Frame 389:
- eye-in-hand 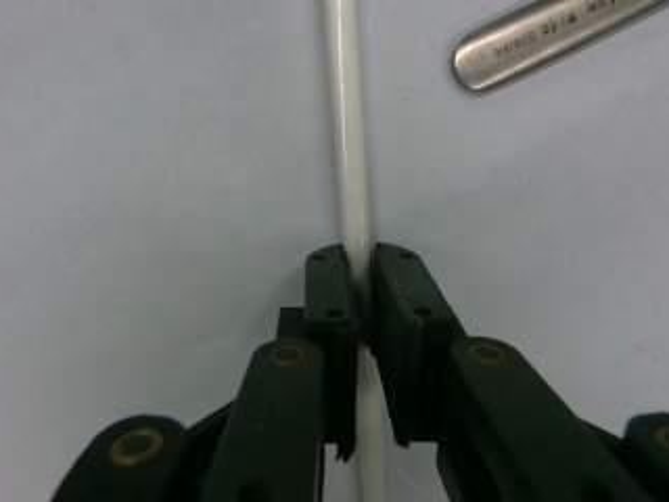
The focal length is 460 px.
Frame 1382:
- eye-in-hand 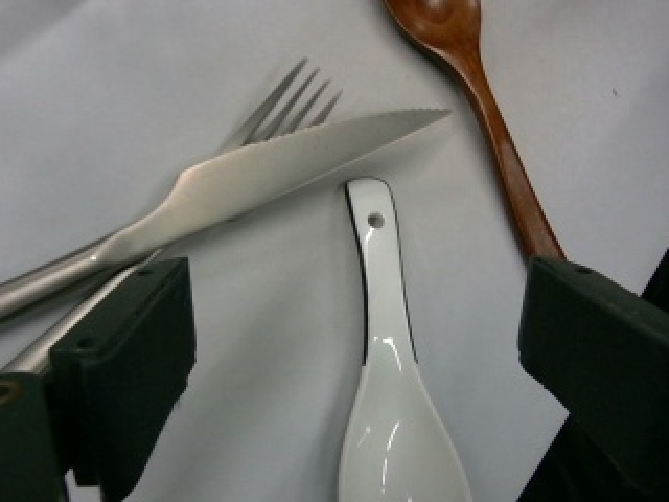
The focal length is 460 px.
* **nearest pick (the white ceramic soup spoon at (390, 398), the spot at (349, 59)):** white ceramic soup spoon at (390, 398)
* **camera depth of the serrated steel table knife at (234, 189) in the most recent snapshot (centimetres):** 15.0
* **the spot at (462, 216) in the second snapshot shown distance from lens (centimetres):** 18.0
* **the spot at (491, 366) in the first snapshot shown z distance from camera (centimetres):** 6.5
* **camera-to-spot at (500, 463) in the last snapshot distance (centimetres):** 16.3
